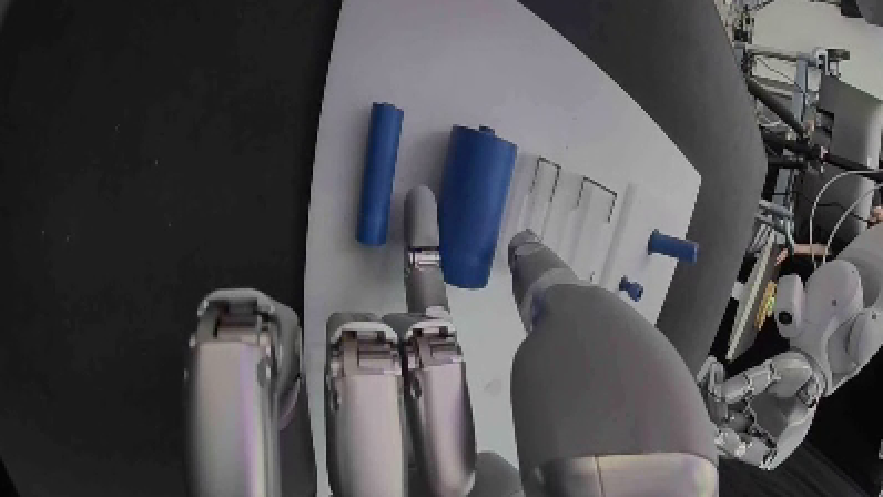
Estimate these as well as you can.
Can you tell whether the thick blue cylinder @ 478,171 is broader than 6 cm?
no
